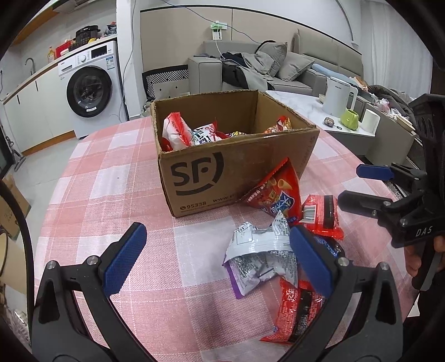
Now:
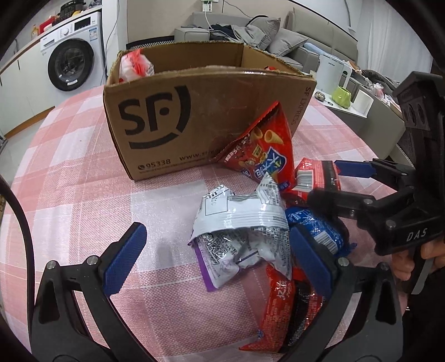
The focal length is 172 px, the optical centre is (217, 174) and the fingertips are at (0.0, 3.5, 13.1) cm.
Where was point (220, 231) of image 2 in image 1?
[247, 254]
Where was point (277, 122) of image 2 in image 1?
[287, 174]
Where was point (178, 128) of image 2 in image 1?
[214, 180]
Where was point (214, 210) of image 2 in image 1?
[243, 240]
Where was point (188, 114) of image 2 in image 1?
[222, 170]
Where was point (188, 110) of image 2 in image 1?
[221, 167]
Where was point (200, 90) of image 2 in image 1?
[231, 154]
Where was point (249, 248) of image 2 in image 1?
[266, 266]
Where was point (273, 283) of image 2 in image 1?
[284, 290]
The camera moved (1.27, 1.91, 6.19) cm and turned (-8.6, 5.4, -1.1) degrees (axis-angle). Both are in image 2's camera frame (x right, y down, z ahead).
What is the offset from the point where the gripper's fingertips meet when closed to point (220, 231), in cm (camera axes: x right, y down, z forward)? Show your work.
Same point in image 1: (247, 254)
Lens distortion: small
Corrected for the turn = (247, 254) rotated by (8.6, -5.4, 1.1) degrees = (228, 224)
Shift in x = 228 - 220 = 8 px, too small to triangulate
Estimated depth: about 13.6 cm
Right of the camera: about 0.3 cm
Down from the camera: about 4.7 cm
Offset = (right, down, depth) - fingertips = (0.3, 4.7, 13.6) - (0.0, 3.5, 13.1) = (0.3, 1.2, 0.5) cm
Between the fingers? maybe
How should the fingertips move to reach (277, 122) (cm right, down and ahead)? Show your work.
Same point in image 1: (287, 174)
Lens distortion: too large to triangulate
Estimated depth: about 15.6 cm
Right of the camera: about 5.9 cm
Down from the camera: about -5.1 cm
Offset = (right, down, depth) - fingertips = (5.9, -5.1, 15.6) - (0.0, 3.5, 13.1) = (5.9, -8.6, 2.5) cm
Between the fingers? no
